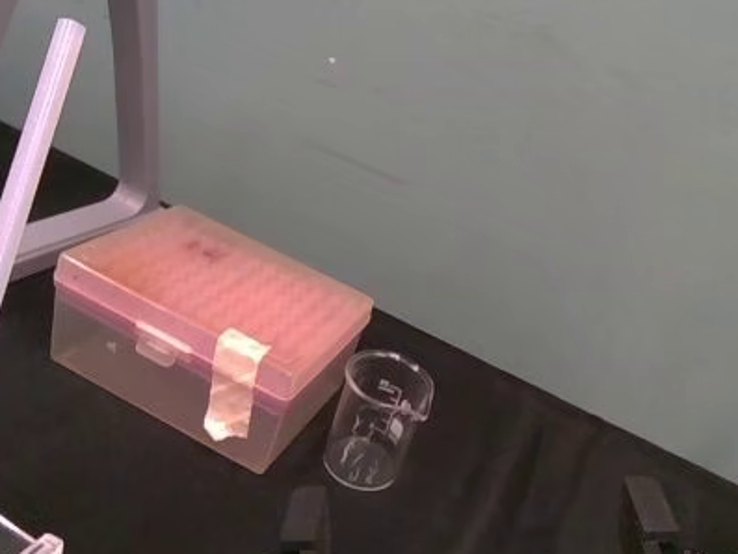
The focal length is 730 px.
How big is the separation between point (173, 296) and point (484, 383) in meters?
0.18

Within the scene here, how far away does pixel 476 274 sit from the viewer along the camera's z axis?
0.72 metres

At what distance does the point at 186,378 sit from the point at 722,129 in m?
0.49

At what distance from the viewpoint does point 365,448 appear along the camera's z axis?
311 mm

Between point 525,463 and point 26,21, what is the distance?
723 millimetres

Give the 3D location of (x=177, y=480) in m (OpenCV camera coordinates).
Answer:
(-0.075, 0.080, 0.299)

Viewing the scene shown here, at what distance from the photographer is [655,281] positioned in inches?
25.64

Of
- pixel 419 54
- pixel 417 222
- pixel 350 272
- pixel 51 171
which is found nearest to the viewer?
pixel 51 171

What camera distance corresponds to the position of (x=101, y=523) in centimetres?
27.3

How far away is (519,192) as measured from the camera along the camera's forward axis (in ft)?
2.21

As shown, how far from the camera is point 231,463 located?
0.31m

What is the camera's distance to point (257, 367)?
0.29 m

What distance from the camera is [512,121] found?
652 millimetres

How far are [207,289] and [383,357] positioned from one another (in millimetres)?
83

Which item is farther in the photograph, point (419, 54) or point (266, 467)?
point (419, 54)

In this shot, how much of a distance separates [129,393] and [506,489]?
0.575 ft

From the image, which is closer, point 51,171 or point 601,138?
point 51,171

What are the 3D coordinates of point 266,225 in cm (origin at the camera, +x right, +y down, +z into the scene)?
(-10.8, -5.5, 79.6)

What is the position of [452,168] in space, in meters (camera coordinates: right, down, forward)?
(0.080, -0.104, 0.691)

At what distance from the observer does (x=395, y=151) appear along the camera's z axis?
2.322 feet

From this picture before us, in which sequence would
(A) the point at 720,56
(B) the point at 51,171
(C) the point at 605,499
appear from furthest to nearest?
(A) the point at 720,56, (B) the point at 51,171, (C) the point at 605,499

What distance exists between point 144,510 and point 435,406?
0.16 m

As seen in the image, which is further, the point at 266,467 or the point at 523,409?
the point at 523,409
